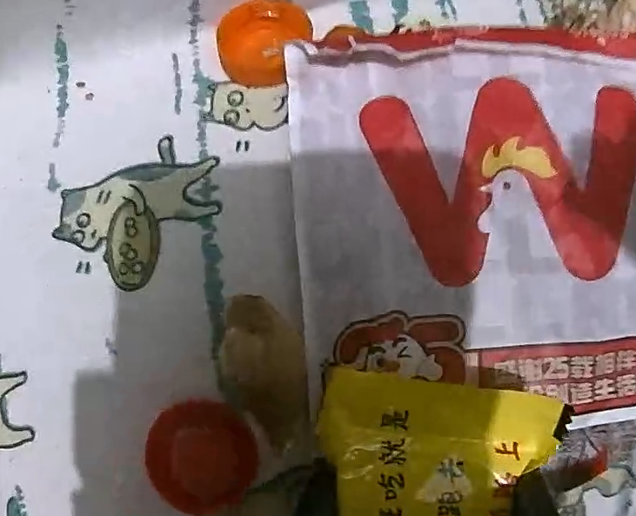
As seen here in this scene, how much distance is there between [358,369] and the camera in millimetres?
130

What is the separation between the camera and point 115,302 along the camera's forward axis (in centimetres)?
14.5

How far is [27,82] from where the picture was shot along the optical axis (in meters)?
0.161

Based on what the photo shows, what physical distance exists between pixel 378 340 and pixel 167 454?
63 millimetres

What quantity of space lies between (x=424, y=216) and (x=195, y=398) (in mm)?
77

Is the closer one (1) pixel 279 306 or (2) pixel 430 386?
(2) pixel 430 386

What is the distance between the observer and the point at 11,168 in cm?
15.5

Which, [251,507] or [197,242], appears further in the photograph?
[197,242]

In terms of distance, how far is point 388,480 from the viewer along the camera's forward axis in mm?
115

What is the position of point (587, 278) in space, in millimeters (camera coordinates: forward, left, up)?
(122, -67, -4)

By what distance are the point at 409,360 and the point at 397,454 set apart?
0.078ft

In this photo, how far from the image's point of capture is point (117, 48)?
0.166 meters

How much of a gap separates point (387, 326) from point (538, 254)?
0.042 metres

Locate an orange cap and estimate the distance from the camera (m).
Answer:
(264, 41), 0.164 m

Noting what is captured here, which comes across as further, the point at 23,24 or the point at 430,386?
the point at 23,24

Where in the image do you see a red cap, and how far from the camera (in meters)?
(203, 458), 0.131 meters

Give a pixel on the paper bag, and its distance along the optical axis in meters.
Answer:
[503,223], 0.127 meters

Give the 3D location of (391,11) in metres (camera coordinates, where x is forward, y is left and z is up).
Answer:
(0.182, -0.023, 0.092)

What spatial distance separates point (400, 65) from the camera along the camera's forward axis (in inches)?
5.36

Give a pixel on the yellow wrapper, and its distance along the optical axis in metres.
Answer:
(433,492), 0.113 metres

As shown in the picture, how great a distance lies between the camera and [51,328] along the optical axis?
0.465 feet
